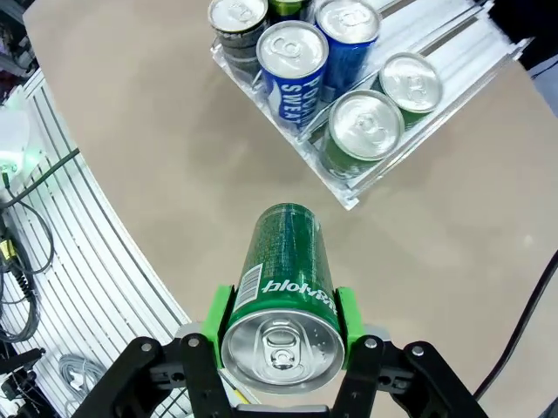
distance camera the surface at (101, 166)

363 millimetres from the camera.

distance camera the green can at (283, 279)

129 millimetres from the camera.

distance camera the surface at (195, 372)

93 millimetres from the camera.

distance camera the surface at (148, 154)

359 millimetres from the camera.

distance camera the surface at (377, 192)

341 millimetres from the camera.

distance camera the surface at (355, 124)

204 millimetres from the camera.

